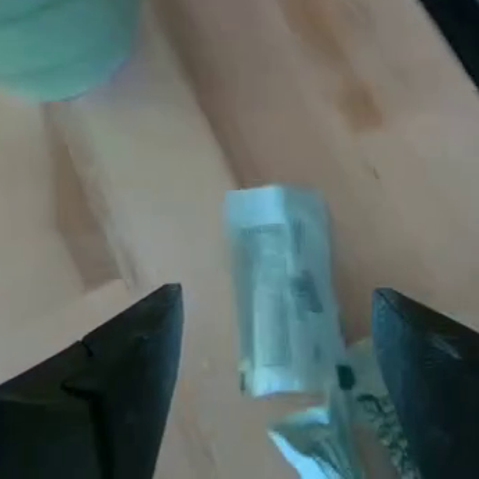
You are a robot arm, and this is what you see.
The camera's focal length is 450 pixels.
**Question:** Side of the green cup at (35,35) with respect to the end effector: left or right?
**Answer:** left

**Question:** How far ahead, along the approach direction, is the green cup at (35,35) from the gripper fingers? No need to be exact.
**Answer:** 1 in

